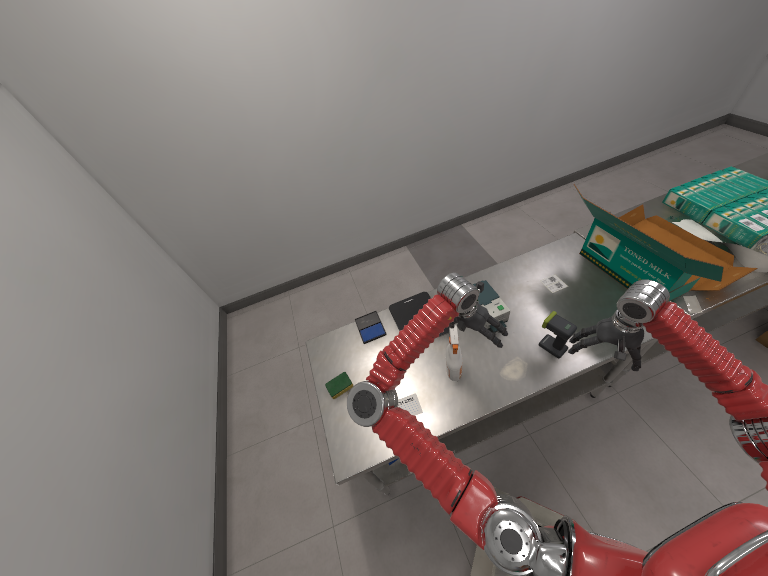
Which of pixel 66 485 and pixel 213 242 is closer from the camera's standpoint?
pixel 66 485

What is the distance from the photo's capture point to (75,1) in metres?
1.31

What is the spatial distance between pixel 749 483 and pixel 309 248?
291.9cm

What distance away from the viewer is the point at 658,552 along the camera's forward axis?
0.35m

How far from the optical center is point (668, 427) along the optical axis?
164.0 centimetres

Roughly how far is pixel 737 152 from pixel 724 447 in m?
3.08

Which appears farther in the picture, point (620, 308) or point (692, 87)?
point (692, 87)

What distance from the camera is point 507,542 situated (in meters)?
0.52

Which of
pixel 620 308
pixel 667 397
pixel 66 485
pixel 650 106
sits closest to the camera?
pixel 620 308

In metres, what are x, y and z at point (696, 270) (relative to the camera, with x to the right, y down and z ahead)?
(1.003, -0.056, 0.978)

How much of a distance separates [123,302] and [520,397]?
1.96 meters

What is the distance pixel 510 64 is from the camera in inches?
83.35

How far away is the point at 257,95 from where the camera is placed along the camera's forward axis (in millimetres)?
1752

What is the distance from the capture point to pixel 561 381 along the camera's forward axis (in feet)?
3.59

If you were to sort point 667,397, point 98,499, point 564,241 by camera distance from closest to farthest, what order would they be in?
point 98,499
point 564,241
point 667,397

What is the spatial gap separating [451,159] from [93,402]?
2.61m

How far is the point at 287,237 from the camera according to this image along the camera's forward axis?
8.038ft

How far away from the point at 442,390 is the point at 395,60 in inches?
75.81

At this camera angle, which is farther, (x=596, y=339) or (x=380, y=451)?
(x=380, y=451)

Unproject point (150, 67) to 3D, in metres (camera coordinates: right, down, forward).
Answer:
(-1.170, -1.105, 1.527)

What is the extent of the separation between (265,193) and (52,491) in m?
1.78

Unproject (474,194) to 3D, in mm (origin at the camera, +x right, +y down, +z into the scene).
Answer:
(834, -862, 2807)

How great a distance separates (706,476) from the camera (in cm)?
148.6
